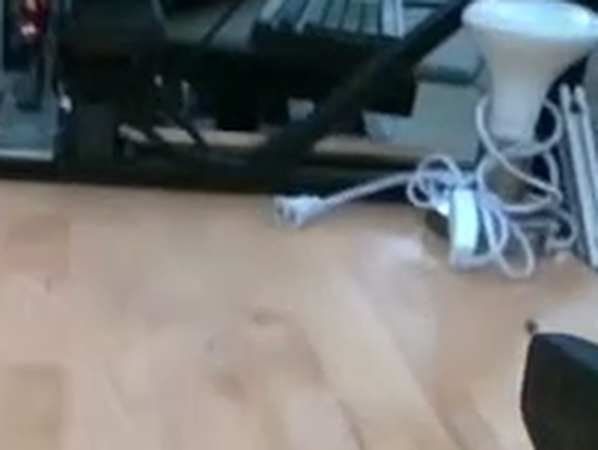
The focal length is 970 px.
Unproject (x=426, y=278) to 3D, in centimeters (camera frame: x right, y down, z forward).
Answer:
(8.1, 3.5, 67.0)

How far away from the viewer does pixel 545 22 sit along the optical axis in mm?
699

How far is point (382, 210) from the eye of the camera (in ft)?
2.578

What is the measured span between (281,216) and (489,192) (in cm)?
14.9

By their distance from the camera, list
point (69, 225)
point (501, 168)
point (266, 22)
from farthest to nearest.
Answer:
point (266, 22)
point (501, 168)
point (69, 225)

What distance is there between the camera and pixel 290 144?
2.561 ft

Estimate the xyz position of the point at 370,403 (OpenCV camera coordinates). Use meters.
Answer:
(0.034, 0.090, 0.508)

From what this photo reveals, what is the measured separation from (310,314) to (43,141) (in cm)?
30.2

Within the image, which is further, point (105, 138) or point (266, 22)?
point (266, 22)

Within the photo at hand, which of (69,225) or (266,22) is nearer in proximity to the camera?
(69,225)

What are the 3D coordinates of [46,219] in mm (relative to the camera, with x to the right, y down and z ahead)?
(-180, -4, 669)

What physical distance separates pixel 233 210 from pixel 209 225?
3.8 cm

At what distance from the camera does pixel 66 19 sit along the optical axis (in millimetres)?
711

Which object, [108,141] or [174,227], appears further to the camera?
[108,141]

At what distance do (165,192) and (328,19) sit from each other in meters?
0.354

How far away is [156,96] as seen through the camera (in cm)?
77.3

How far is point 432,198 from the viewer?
2.469 feet

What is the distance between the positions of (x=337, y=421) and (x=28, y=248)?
250 mm

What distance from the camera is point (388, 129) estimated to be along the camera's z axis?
0.969 m

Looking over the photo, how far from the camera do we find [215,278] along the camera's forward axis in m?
0.620

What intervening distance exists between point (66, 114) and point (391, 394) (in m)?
0.379

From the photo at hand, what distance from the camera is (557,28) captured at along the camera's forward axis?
69.7 centimetres

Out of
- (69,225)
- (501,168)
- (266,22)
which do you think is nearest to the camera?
(69,225)
